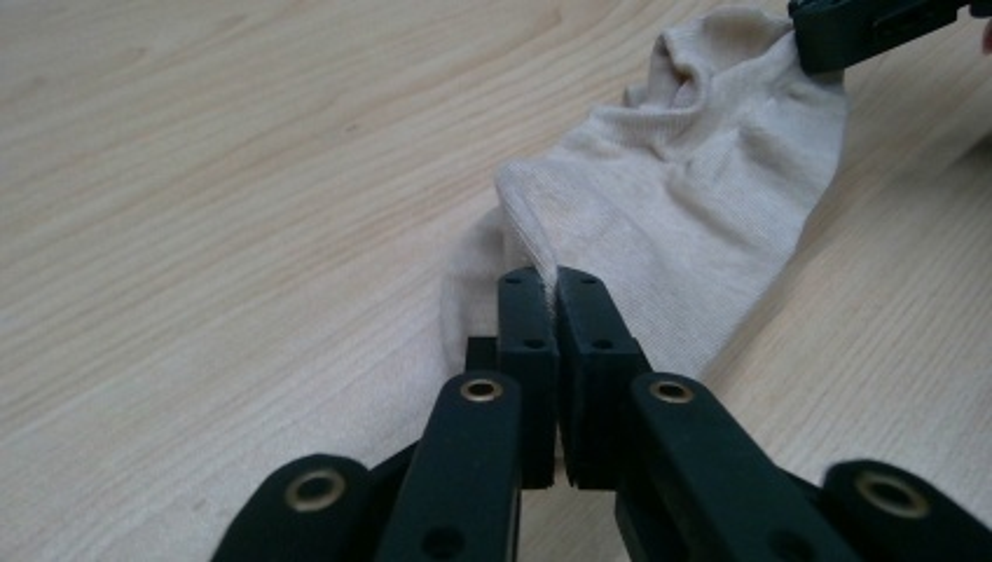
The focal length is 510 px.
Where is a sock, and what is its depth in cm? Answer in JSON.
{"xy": [665, 200], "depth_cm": 16.1}
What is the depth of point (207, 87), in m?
0.224
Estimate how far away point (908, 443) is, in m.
0.136
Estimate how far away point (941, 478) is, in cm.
13.1
